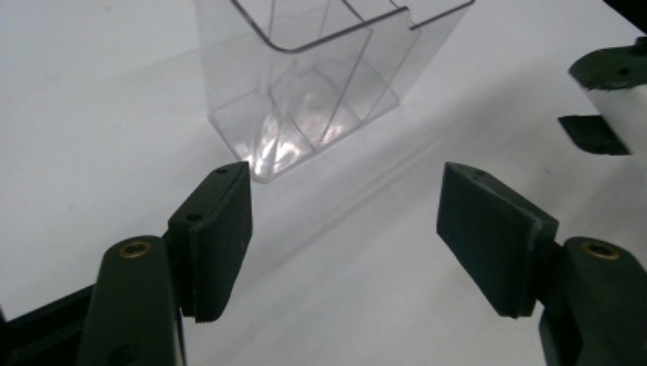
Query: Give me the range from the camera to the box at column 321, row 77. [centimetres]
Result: 12.6
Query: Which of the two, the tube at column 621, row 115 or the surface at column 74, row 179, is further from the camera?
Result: surface at column 74, row 179
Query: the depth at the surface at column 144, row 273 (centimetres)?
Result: 6.2
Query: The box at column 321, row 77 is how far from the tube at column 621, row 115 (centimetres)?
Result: 12.4
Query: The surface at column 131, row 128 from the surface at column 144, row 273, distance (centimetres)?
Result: 15.2
